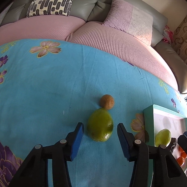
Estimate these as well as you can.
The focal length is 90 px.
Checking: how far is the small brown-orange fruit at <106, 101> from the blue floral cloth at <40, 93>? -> about 115 millimeters
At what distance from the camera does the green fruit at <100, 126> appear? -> about 108 millimeters
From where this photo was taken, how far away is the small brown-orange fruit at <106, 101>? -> about 144 millimeters
